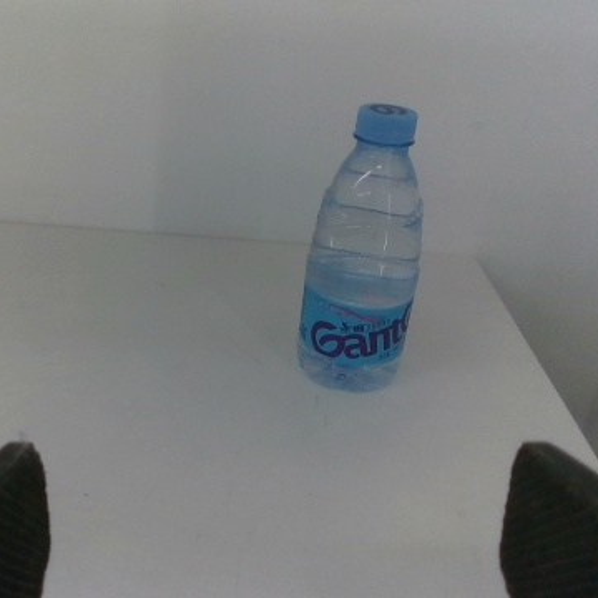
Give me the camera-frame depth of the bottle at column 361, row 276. 41.1 cm.
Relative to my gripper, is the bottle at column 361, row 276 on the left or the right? Right.
